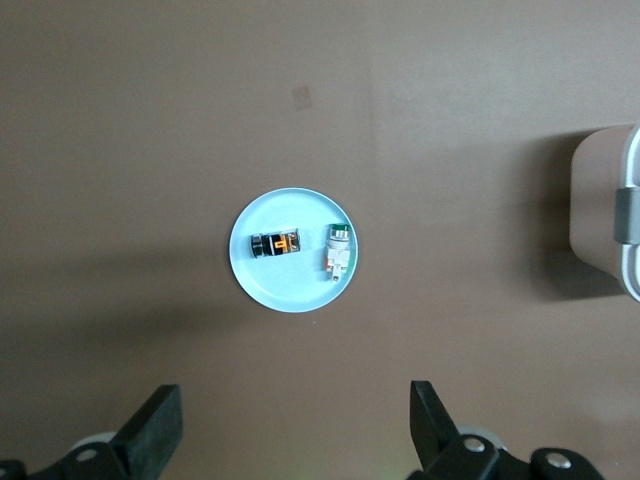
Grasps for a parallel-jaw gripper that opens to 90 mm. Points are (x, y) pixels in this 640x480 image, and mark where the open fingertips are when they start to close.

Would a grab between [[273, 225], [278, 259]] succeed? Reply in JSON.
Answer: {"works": true}

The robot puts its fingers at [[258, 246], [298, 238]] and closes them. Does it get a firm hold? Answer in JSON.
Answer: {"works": false, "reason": "too_narrow"}

